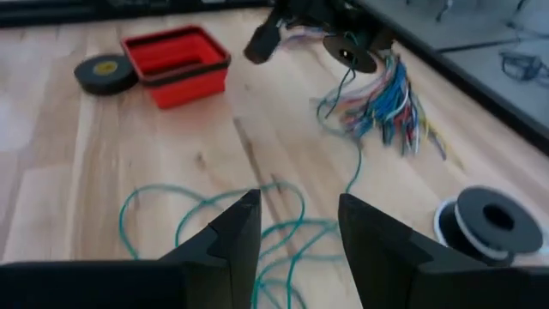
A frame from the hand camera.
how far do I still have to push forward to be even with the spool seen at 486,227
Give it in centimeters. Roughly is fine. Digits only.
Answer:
10
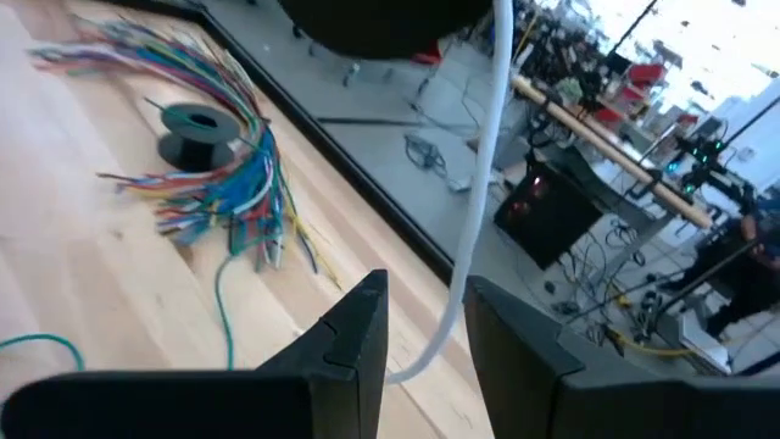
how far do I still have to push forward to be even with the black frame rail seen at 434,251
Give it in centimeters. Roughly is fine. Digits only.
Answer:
30
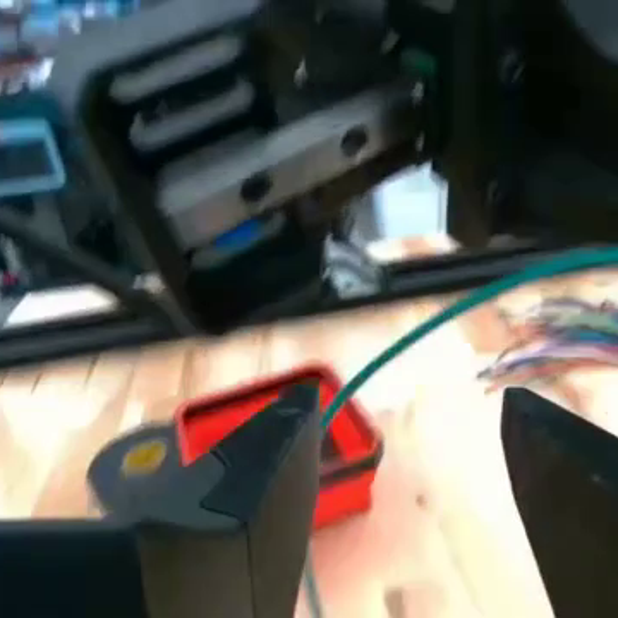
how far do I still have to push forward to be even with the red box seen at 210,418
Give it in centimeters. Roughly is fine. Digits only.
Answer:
24
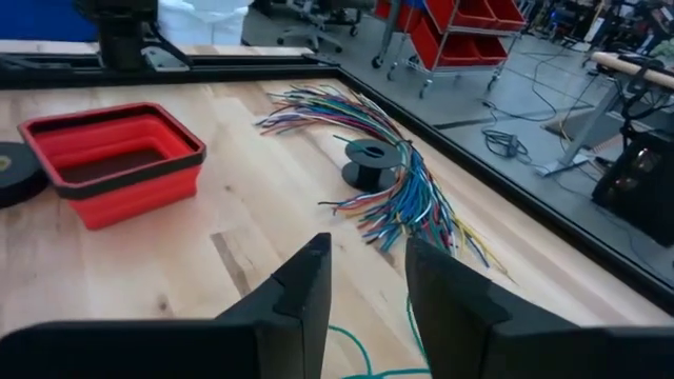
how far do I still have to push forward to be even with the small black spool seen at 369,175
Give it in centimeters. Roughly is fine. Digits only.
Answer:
28
